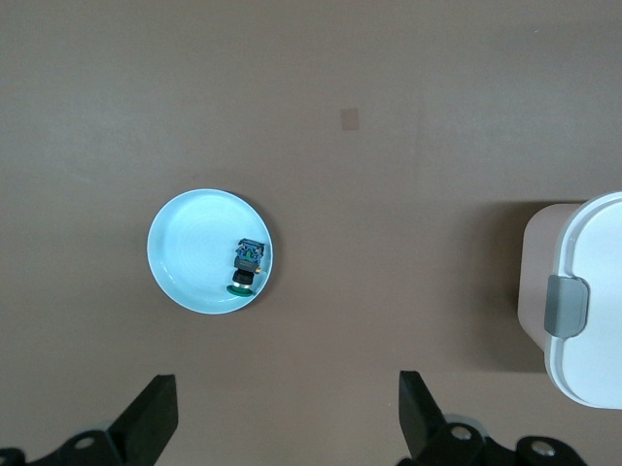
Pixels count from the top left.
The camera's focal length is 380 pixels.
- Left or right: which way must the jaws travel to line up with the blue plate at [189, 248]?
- Left.
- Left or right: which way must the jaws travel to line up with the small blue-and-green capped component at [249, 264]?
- Left.
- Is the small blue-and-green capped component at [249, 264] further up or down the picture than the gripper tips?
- Up.
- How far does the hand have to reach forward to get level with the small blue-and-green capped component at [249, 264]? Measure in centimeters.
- Approx. 36.2 centimeters.
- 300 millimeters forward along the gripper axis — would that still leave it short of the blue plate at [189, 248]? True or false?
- True.
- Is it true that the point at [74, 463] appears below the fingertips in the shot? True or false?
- True.
